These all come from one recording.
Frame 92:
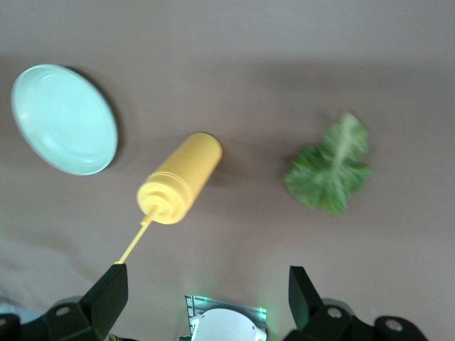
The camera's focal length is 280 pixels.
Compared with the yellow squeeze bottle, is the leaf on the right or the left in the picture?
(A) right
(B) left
(A) right
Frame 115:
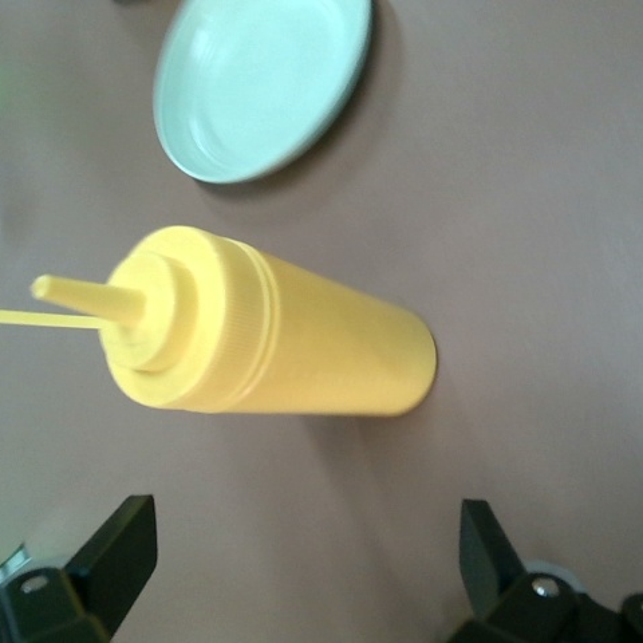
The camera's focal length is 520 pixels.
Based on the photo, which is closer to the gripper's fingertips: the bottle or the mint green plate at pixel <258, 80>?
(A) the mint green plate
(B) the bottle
(B) the bottle
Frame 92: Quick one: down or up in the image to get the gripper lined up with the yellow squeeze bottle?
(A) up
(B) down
(A) up
